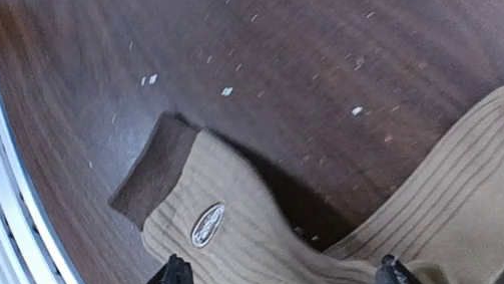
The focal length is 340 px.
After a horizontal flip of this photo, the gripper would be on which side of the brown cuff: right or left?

left

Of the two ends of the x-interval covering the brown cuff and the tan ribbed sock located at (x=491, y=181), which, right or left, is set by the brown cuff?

left

